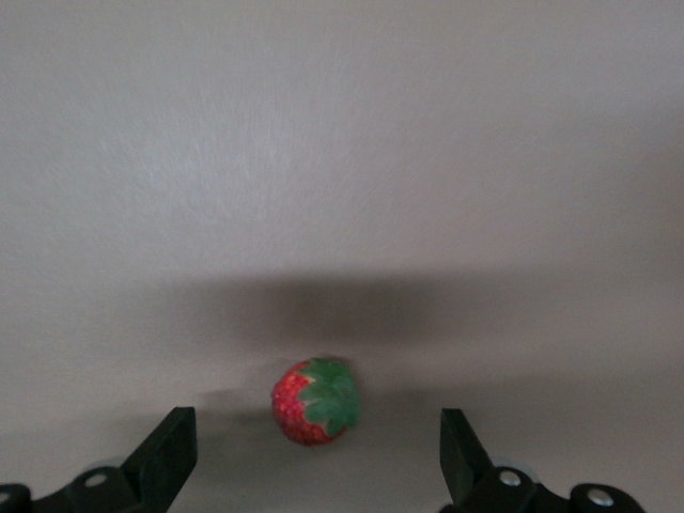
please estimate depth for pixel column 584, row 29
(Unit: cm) That's 18.2 cm.
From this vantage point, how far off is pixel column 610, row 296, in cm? I'd estimate 19.4 cm.
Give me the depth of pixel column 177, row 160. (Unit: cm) Somewhere near 16.5 cm.
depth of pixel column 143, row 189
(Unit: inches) 6.5 in from the camera.
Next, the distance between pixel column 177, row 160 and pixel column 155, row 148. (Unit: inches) Close to 0.4 in.
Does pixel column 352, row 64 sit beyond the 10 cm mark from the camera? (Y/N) Y
